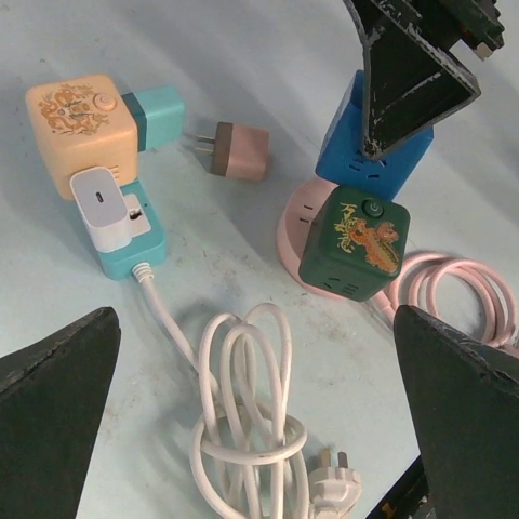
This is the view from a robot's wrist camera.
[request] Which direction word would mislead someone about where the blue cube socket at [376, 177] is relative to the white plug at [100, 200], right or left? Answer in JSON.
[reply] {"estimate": "left"}
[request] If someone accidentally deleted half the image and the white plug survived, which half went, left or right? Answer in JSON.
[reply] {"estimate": "right"}
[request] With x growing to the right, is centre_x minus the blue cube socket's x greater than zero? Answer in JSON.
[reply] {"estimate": "no"}
